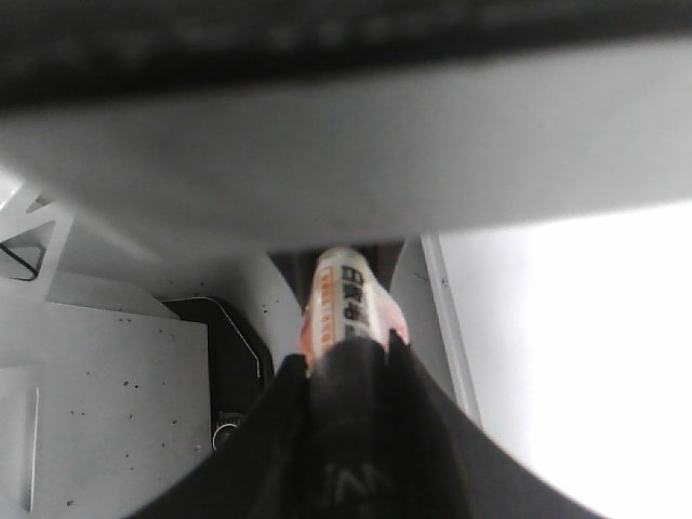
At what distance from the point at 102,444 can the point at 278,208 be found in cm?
50.6

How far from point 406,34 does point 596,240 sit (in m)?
0.29

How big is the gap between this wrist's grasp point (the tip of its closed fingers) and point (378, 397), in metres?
0.03

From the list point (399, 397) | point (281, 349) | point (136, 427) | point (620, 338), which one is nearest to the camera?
point (399, 397)

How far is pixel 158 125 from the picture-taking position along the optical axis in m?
0.08

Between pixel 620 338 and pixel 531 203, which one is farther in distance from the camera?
pixel 620 338

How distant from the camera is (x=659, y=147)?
0.307 feet

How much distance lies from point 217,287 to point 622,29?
0.89 m

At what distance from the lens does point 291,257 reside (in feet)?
0.51

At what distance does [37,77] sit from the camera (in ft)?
0.25

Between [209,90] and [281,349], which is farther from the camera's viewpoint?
[281,349]

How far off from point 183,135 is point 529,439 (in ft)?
1.07

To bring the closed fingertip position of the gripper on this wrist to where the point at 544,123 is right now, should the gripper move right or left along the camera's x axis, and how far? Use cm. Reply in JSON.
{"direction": "right", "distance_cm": 3.0}

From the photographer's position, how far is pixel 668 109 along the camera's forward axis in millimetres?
84

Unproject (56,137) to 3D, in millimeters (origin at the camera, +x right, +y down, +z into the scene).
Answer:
(-45, -17, 81)

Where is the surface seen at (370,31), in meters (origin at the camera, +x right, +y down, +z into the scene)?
(0.003, -0.029, 0.071)

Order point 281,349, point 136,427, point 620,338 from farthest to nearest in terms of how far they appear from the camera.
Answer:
point 281,349
point 136,427
point 620,338

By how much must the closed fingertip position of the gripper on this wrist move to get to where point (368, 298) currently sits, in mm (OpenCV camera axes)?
(4, -20, 10)

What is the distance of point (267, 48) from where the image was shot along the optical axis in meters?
0.07

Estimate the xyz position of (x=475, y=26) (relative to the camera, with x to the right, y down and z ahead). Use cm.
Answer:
(1.7, -2.9, 7.1)

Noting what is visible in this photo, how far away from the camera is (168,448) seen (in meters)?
0.63

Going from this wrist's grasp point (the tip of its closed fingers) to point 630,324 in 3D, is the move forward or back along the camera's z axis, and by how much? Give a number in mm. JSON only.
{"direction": "forward", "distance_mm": 187}

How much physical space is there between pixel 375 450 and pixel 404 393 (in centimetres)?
1.5

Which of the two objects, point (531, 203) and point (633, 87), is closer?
point (633, 87)

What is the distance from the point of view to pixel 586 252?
1.073 feet

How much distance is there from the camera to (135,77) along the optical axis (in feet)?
0.24

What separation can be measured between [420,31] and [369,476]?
2.43 inches
